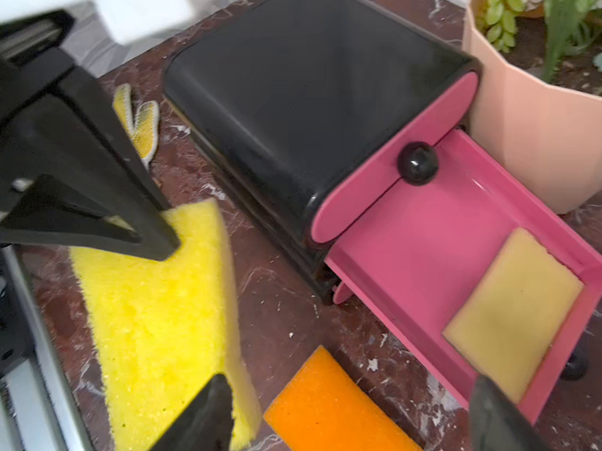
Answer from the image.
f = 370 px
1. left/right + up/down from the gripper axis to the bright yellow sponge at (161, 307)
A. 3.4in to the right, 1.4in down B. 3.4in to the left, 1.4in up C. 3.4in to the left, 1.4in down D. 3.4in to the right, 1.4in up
C
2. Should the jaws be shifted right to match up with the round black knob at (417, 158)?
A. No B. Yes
B
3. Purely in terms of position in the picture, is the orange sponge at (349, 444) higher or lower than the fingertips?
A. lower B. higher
A
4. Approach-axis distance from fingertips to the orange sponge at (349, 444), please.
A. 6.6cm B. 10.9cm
B
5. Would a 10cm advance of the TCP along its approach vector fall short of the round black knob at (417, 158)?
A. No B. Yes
B
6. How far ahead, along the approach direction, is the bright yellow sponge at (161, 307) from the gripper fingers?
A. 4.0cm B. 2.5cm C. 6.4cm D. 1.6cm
C
